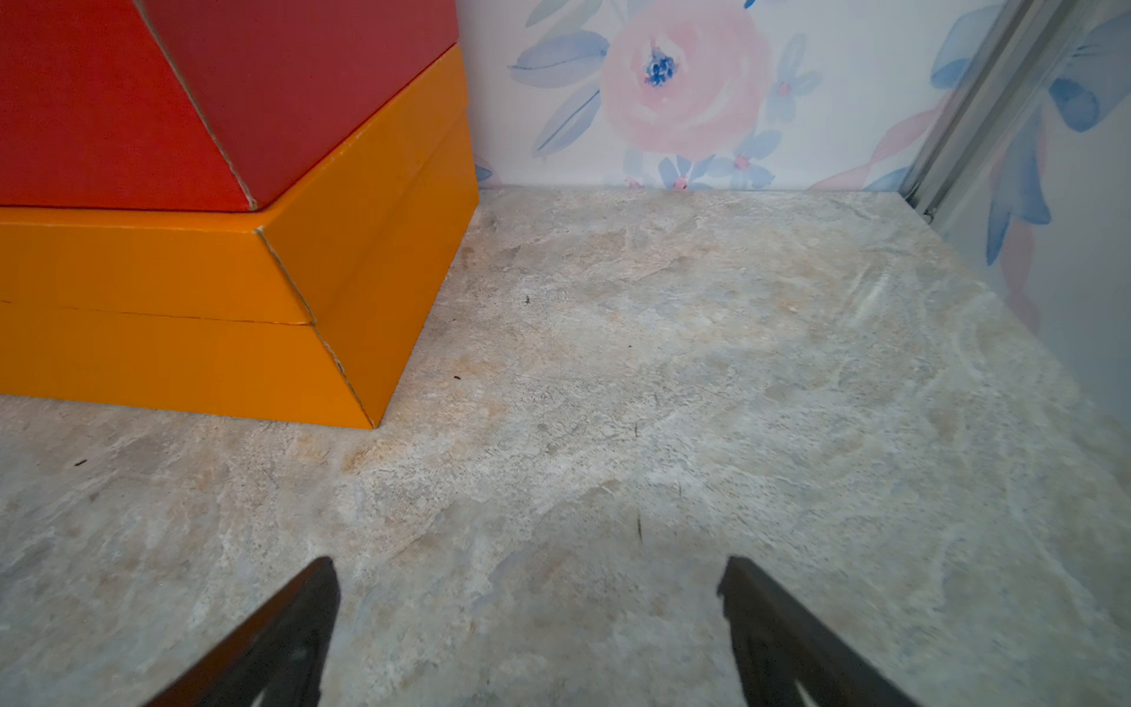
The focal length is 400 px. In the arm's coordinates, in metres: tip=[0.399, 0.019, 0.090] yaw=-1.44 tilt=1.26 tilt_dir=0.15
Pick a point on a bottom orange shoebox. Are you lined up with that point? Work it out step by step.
Bottom orange shoebox: pixel (261, 315)
Going straight down, the gripper lands at: (553, 656)
Error right in the picture ≈ -0.113 m
Error up in the picture ≈ 0.091 m
Picture right, in the arm's axes = (cos(yaw), sin(yaw)) = (cos(-1.44), sin(-1.44)) = (0.130, -0.991)
Picture up, in the arm's axes = (-sin(yaw), cos(yaw)) = (0.991, 0.130)
Move = error right × picture right + error up × picture up = -0.113 × (0.130, -0.991) + 0.091 × (0.991, 0.130) = (0.075, 0.124) m
Goal = tip + move = (0.399, 0.019) + (0.075, 0.124) = (0.474, 0.143) m
Distance to move = √(0.075² + 0.124²) = 0.145 m
Lined up (within 0.02 m)? 0.145 ≥ 0.02, so no
